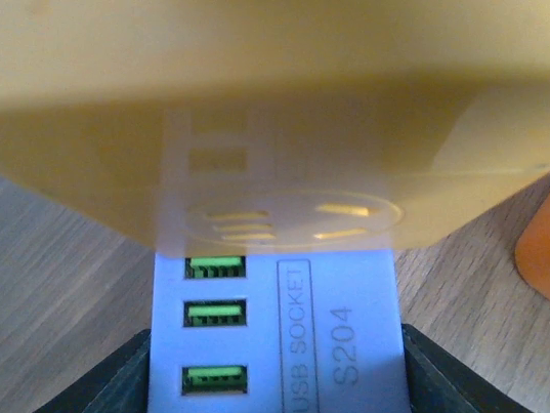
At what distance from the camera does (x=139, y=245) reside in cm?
11.3

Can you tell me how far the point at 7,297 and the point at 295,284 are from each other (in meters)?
0.082

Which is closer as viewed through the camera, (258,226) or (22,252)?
(258,226)

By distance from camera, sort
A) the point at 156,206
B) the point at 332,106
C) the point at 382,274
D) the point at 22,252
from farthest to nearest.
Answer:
1. the point at 22,252
2. the point at 382,274
3. the point at 156,206
4. the point at 332,106

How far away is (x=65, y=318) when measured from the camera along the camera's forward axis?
10.7cm

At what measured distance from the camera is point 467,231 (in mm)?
114

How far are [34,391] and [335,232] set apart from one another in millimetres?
89

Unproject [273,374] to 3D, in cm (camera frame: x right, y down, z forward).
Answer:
(0.0, 3.4, 8.2)

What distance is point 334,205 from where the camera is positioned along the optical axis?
0.062 metres

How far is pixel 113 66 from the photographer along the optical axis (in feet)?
0.121

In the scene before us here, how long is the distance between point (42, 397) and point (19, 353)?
1.3cm

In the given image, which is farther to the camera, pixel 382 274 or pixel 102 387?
pixel 382 274

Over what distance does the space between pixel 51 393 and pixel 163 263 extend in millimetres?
49

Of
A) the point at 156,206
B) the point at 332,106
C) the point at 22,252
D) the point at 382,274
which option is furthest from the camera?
the point at 22,252

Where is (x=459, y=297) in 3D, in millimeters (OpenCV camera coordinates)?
(50, 25, 108)

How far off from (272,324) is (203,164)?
0.155 ft

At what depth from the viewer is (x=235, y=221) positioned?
68mm

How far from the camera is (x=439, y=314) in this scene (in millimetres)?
107

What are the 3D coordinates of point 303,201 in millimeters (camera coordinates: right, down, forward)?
(4, -1, 61)

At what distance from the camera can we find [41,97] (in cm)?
3.7

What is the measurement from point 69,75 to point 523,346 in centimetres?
11.8

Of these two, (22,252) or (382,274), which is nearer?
(382,274)

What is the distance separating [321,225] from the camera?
7.1cm
